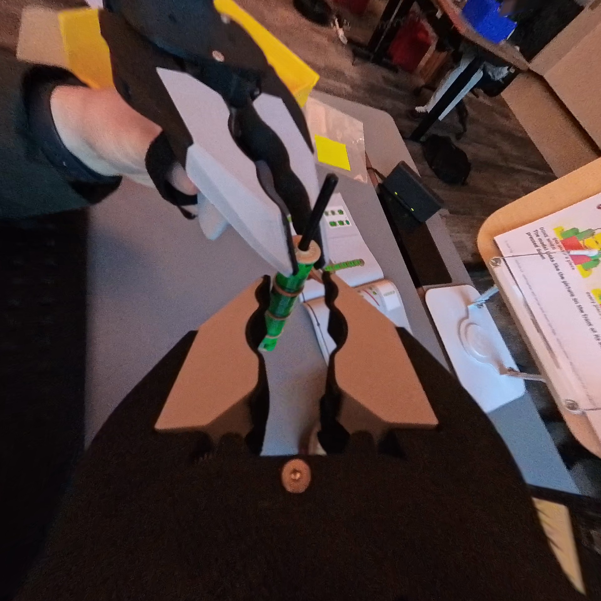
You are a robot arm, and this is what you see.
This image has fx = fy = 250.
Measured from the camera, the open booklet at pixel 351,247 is four hundred fifty-five millimetres away.
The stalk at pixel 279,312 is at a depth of one hundred forty-two millimetres.
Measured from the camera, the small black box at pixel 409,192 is five hundred thirty-eight millimetres away.
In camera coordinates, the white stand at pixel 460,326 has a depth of four hundred seventy-six millimetres.
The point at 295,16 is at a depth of two thousand two hundred forty-two millimetres.
